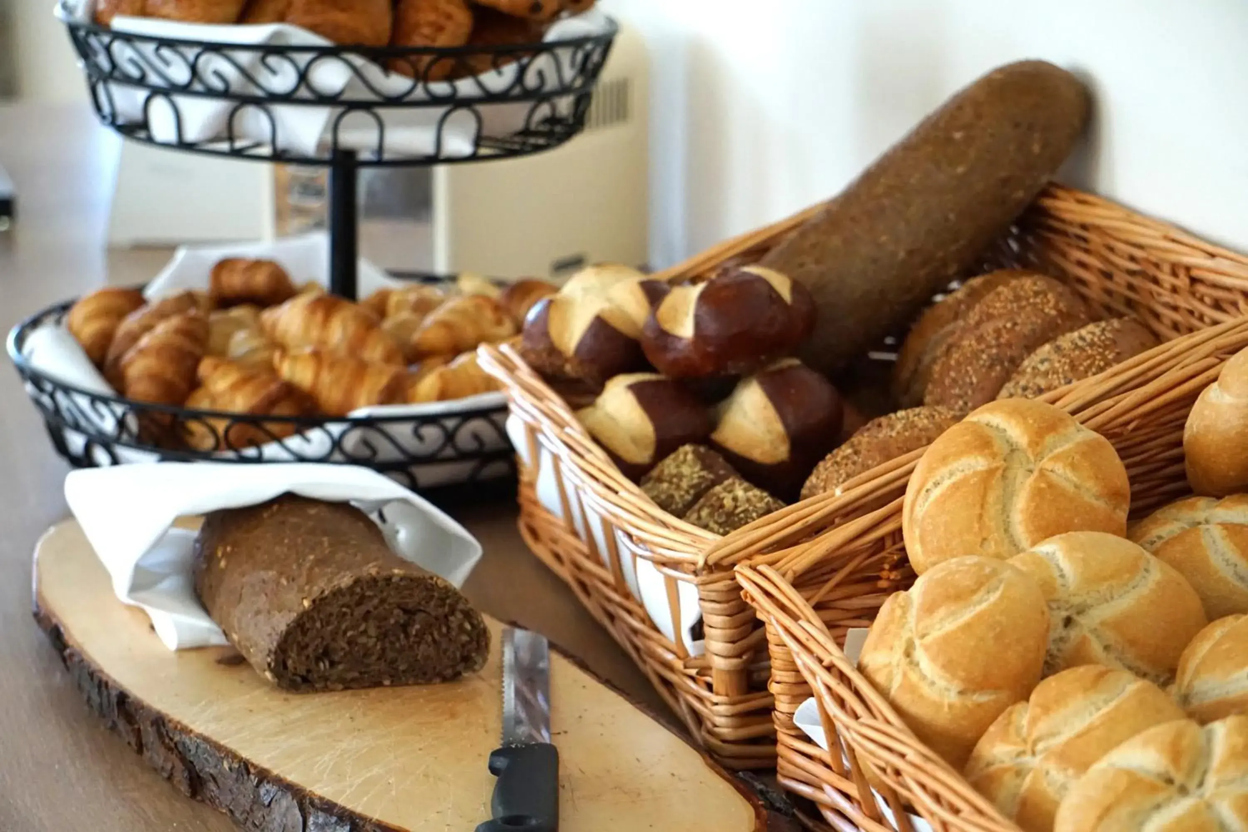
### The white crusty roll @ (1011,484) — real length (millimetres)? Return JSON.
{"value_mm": 94}

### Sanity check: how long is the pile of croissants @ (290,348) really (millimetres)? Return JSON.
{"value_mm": 291}

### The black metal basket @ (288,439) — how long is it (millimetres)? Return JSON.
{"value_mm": 285}

